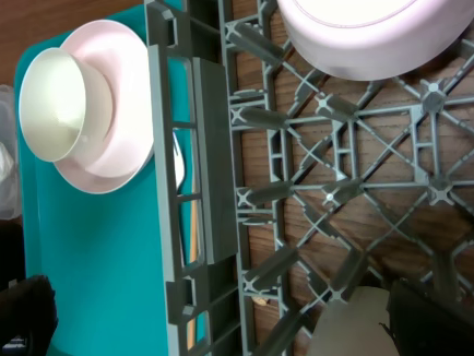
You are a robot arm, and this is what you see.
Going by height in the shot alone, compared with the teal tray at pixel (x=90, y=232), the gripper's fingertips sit lower.
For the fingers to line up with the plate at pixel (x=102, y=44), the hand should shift 13 cm to the left.
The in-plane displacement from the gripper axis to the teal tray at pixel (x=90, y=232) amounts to 16 cm to the left and 18 cm down.
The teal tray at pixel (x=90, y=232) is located 37 cm from the end effector's fingertips.
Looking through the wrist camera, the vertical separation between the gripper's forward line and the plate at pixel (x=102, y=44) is 3 cm up.
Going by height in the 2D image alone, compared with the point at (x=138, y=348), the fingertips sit higher.
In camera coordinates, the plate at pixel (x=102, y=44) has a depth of 39 cm.
